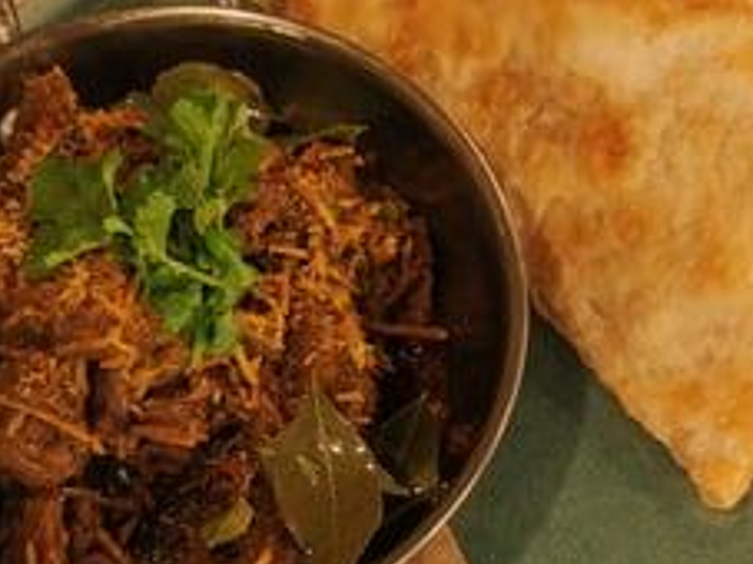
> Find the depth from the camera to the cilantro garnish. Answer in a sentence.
It's roughly 52.3 cm from the lens.
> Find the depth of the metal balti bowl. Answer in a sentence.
It's roughly 56.1 cm from the lens.
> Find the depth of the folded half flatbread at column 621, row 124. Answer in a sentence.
It's roughly 56.3 cm from the lens.
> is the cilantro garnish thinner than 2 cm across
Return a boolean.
false
